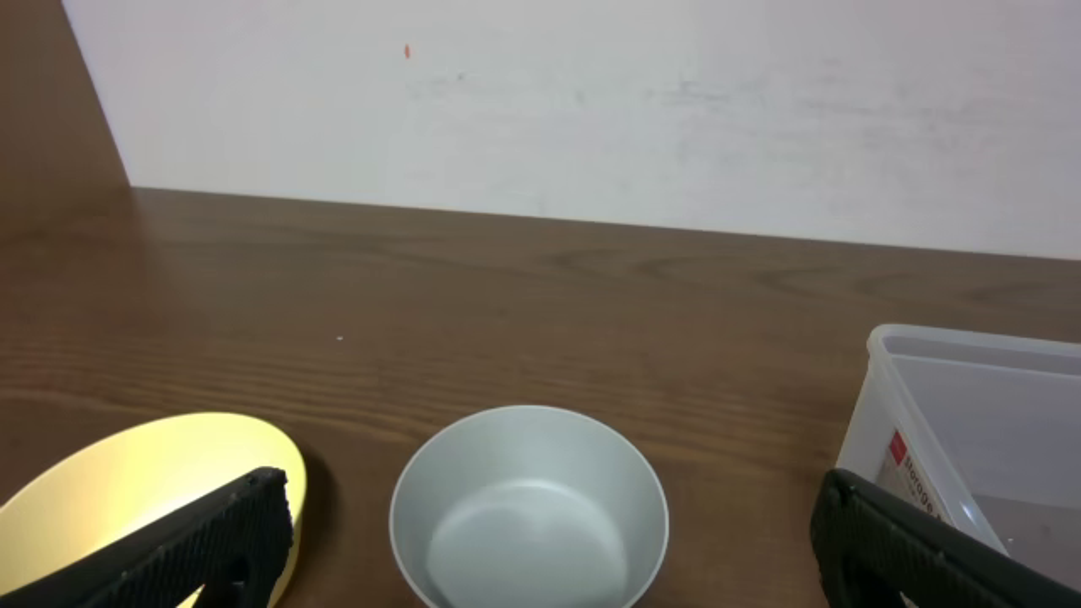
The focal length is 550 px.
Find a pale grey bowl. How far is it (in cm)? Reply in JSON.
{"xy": [531, 509], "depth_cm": 28.7}
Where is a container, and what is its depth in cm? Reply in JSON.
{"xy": [963, 438], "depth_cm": 29.5}
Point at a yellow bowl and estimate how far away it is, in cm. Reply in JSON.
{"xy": [152, 466], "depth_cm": 26.8}
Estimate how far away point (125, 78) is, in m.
0.58
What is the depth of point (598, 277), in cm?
50.5
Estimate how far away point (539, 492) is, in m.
0.29
